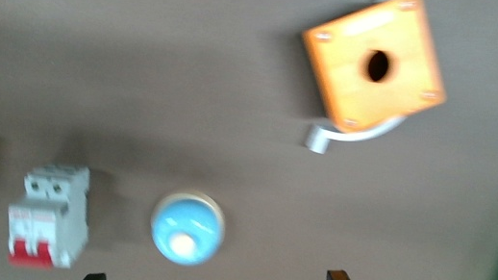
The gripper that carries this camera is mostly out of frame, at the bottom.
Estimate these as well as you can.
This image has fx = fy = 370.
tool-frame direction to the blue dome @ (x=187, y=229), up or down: Down.
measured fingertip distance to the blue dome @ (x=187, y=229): 0.148 m.
